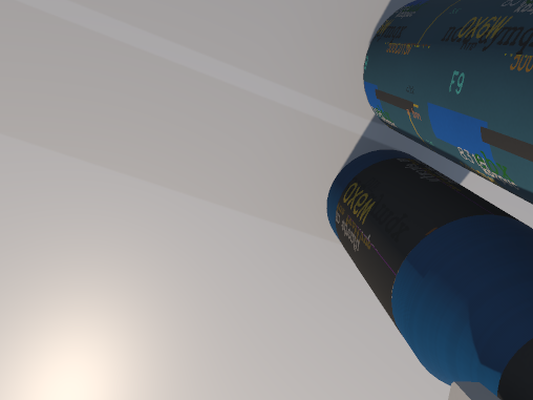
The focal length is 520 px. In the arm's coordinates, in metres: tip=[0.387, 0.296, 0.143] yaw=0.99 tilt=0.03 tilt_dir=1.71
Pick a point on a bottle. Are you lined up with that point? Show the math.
Bottle: at (451, 275)
Going straight down, the gripper lands at: (198, 208)
Gap right in the picture ≈ 0.060 m
Gap up in the picture ≈ 0.018 m (measured in the arm's xy plane; from this camera angle, the point appears below the landing spot)
Picture right, in the arm's axes = (cos(yaw), sin(yaw)) = (cos(0.99), sin(0.99)) = (0.549, 0.836)
Picture up, in the arm's axes = (-sin(yaw), cos(yaw)) = (-0.836, 0.549)
Move = gap right · picture right + gap up · picture up = 0.060 · (0.549, 0.836) + 0.018 · (-0.836, 0.549) = (0.018, 0.060) m
Goal = tip + move = (0.387, 0.296) + (0.018, 0.060) = (0.405, 0.356) m
Length of the move = √(0.018² + 0.060²) = 0.063 m
Lined up (within 0.02 m)? 0.063 ≥ 0.02, so no
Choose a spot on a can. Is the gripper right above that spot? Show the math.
Can: at (472, 82)
Going straight down, the gripper lands at: (198, 208)
Gap right in the picture ≈ 0.061 m
Gap up in the picture ≈ 0.063 m
Picture right, in the arm's axes = (cos(yaw), sin(yaw)) = (cos(0.99), sin(0.99)) = (0.549, 0.836)
Picture up, in the arm's axes = (-sin(yaw), cos(yaw)) = (-0.836, 0.549)
Move = gap right · picture right + gap up · picture up = 0.061 · (0.549, 0.836) + 0.063 · (-0.836, 0.549) = (-0.019, 0.086) m
Goal = tip + move = (0.387, 0.296) + (-0.019, 0.086) = (0.368, 0.382) m
Length of the move = √((-0.019)² + 0.086²) = 0.088 m
Lined up (within 0.02 m)? 0.088 ≥ 0.02, so no
